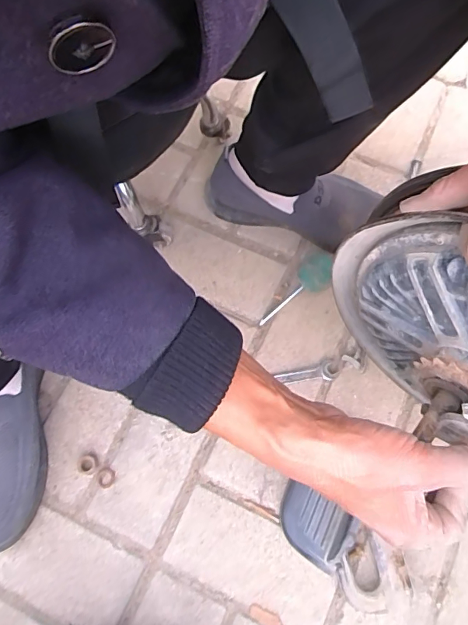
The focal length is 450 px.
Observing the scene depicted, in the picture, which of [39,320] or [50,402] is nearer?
[39,320]

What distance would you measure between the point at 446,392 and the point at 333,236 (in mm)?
302

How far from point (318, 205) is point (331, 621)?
47.1cm

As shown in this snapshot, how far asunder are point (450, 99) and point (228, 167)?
0.411 metres

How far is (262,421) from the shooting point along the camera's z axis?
25.3 cm

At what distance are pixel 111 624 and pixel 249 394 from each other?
15.19 inches

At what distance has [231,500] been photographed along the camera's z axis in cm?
52.3

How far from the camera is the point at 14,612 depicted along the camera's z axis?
0.485m

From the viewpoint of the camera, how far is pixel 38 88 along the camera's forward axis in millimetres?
148

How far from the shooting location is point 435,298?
1.017 feet

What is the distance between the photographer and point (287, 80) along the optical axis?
1.476ft

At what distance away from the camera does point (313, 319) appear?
596mm

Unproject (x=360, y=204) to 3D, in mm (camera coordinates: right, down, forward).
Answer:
(168, -143, 601)

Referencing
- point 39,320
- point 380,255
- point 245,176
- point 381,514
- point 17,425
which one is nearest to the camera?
point 39,320

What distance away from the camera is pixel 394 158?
0.676m

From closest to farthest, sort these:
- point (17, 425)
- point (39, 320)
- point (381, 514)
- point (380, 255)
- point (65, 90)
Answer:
point (65, 90)
point (39, 320)
point (381, 514)
point (380, 255)
point (17, 425)

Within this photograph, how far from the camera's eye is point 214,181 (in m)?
0.603

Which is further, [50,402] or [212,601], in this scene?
[50,402]

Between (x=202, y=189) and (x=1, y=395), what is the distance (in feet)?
1.254

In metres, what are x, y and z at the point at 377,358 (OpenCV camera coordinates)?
(0.147, 0.047, 0.467)

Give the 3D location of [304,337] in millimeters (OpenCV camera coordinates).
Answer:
(92, 33, 592)

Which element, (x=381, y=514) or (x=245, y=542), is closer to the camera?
(x=381, y=514)

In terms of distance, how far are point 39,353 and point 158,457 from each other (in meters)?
0.332
